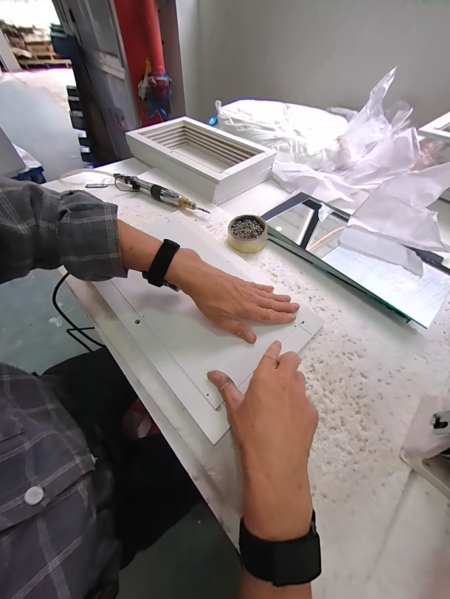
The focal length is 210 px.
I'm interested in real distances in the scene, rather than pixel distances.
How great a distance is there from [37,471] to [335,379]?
0.38m

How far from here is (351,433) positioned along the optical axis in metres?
0.28

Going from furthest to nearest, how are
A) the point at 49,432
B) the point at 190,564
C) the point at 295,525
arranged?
the point at 190,564 > the point at 49,432 > the point at 295,525

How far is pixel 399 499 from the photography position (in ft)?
0.82

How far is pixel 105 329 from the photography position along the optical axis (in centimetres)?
36.5

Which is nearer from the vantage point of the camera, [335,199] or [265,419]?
[265,419]

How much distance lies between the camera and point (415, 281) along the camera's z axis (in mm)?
453

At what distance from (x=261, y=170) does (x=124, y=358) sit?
63.3 centimetres

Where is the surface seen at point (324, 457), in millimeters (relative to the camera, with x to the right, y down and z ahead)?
(125, 199, 269)

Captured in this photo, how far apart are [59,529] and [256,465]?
0.663 ft

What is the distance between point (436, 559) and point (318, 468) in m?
0.13

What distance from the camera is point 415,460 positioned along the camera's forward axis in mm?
261

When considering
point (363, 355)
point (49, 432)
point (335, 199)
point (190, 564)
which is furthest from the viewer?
point (190, 564)

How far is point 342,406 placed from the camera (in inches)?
11.88

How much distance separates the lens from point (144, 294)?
381mm

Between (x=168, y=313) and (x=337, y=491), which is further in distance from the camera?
(x=168, y=313)

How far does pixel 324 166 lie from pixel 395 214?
297 millimetres

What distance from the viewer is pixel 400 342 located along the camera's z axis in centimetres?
35.9

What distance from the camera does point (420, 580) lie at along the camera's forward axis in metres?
0.21

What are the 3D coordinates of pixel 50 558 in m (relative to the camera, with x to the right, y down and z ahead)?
(-0.153, 0.226, 0.187)

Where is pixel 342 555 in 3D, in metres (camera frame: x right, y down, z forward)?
(0.122, 0.267, 0.223)

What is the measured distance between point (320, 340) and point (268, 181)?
1.878ft

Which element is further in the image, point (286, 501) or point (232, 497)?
point (232, 497)
